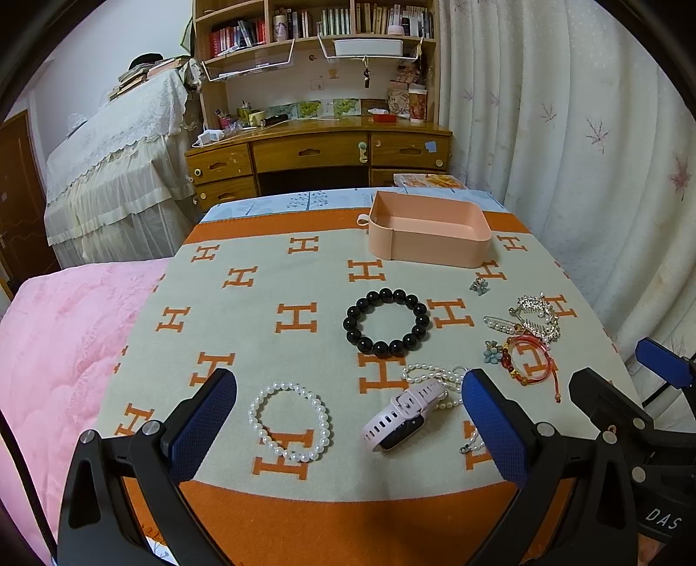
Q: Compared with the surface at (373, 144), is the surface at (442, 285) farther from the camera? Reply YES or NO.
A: NO
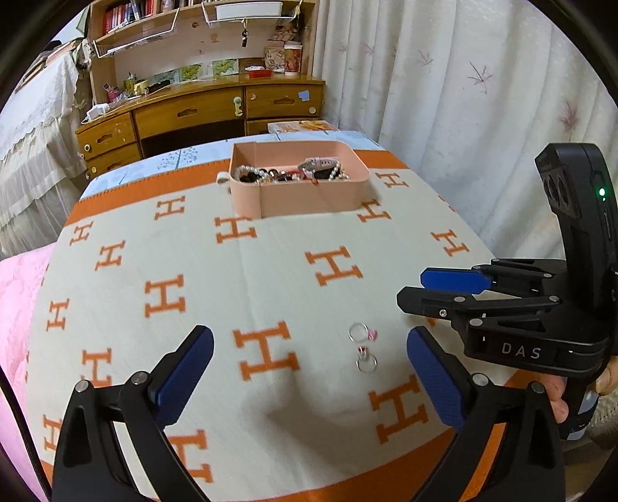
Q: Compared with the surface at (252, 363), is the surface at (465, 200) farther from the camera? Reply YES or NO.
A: YES
